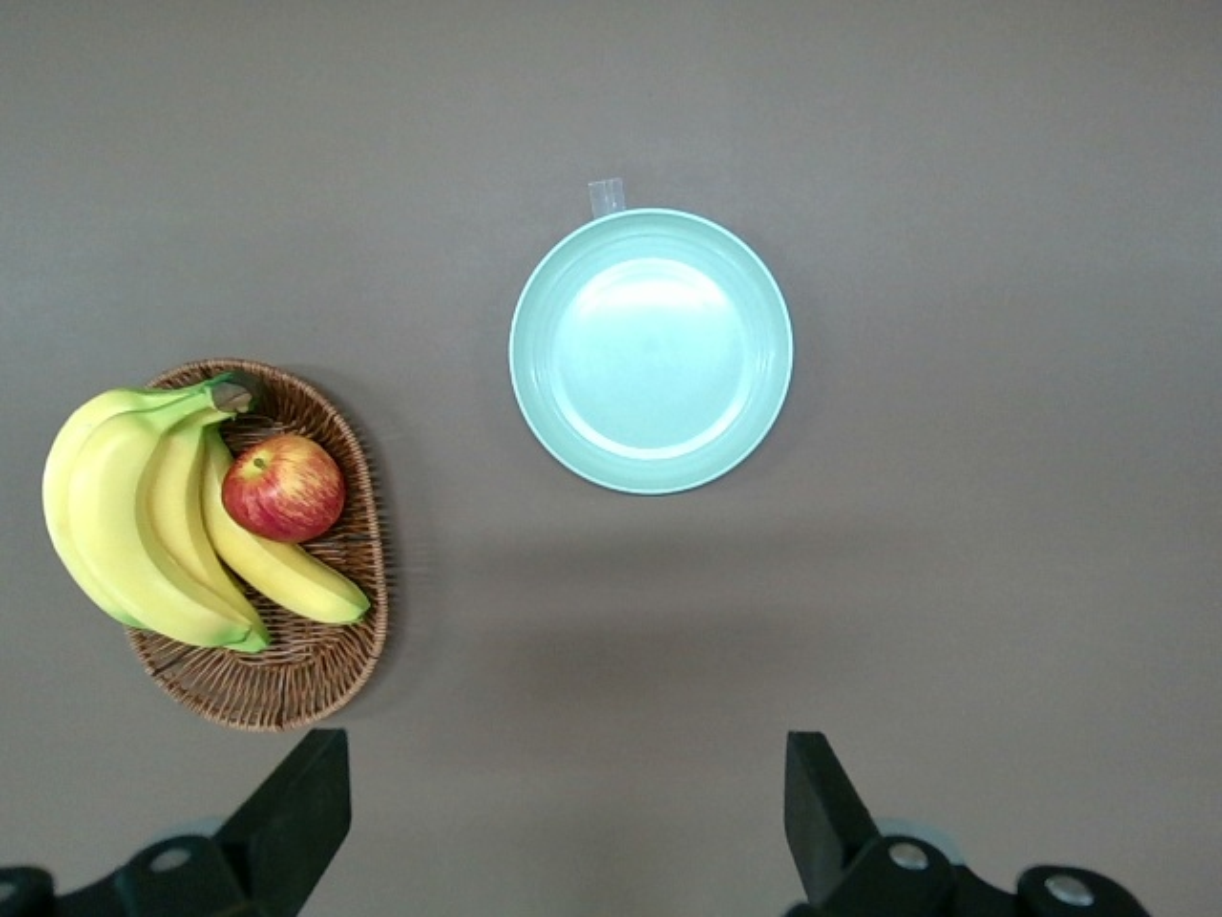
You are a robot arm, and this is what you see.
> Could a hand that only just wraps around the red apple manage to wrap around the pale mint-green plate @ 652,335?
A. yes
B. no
B
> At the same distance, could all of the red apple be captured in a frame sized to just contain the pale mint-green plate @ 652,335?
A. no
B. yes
B
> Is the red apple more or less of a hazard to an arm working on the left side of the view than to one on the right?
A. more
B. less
A
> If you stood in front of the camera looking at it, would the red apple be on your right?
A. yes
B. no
A
